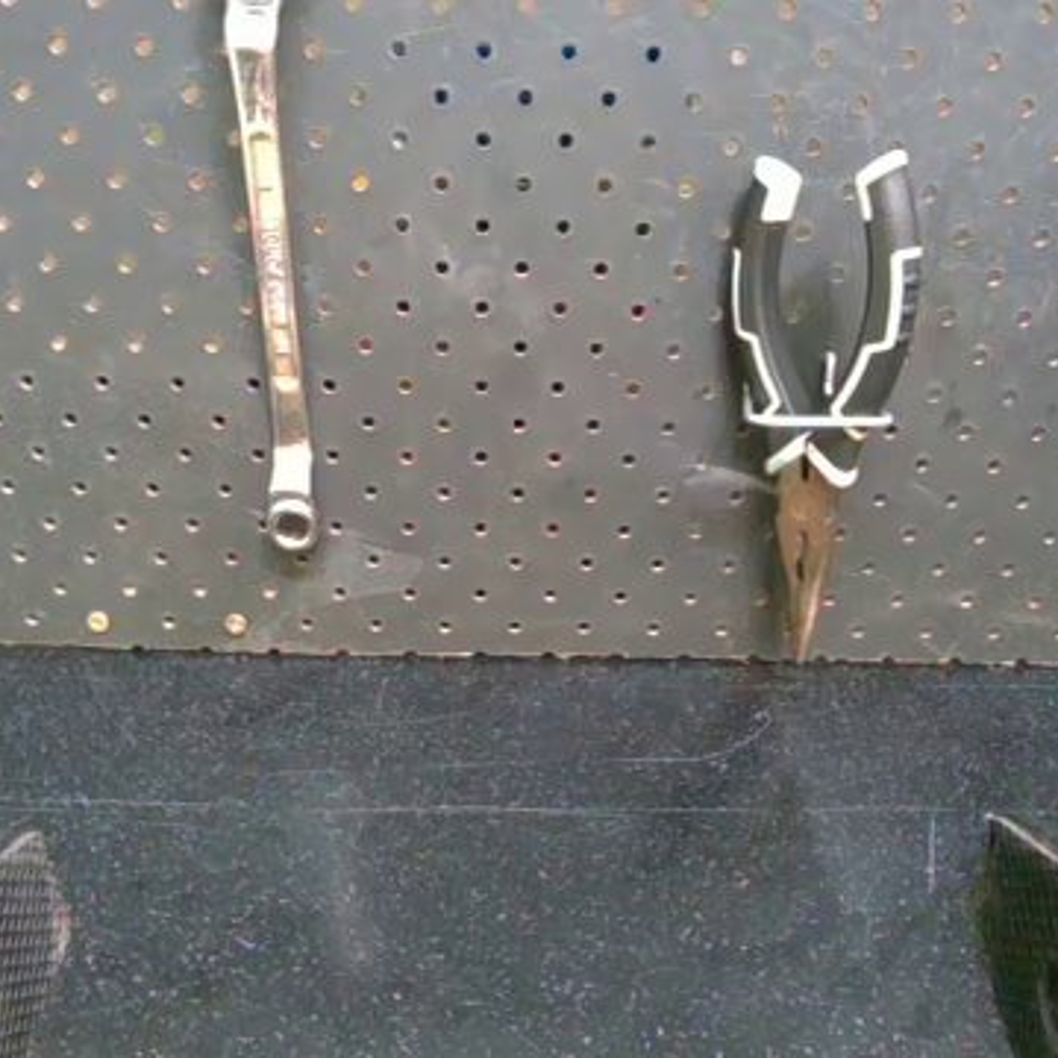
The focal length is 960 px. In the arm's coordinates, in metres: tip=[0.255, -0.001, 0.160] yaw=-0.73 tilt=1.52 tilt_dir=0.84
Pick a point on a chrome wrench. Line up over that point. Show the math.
Chrome wrench: pixel (257, 151)
Spot straight below the gripper: below the image
Offset right in the image ≈ -0.089 m
Offset up in the image ≈ 0.237 m
Image right, in the arm's axes = (cos(yaw), sin(yaw)) = (cos(-0.73), sin(-0.73)) = (0.745, -0.667)
Image up, in the arm's axes = (-sin(yaw), cos(yaw)) = (0.667, 0.745)
Move = offset right × image right + offset up × image up = -0.089 × (0.745, -0.667) + 0.237 × (0.667, 0.745) = (0.092, 0.236) m
Goal = tip + move = (0.255, -0.001) + (0.092, 0.236) = (0.347, 0.235) m
Distance to move = √(0.092² + 0.236²) = 0.253 m
Lined up before moving (within 0.02 m)? 0.253 ≥ 0.02, so no
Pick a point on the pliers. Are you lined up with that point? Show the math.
Pliers: pixel (818, 421)
Spot straight below the gripper: below the image
Offset right in the image ≈ 0.087 m
Offset up in the image ≈ 0.211 m
Image right, in the arm's axes = (cos(yaw), sin(yaw)) = (cos(-0.73), sin(-0.73)) = (0.745, -0.667)
Image up, in the arm's axes = (-sin(yaw), cos(yaw)) = (0.667, 0.745)
Move = offset right × image right + offset up × image up = 0.087 × (0.745, -0.667) + 0.211 × (0.667, 0.745) = (0.206, 0.099) m
Goal = tip + move = (0.255, -0.001) + (0.206, 0.099) = (0.461, 0.098) m
Distance to move = √(0.206² + 0.099²) = 0.229 m
Lined up (within 0.02 m)? 0.229 ≥ 0.02, so no
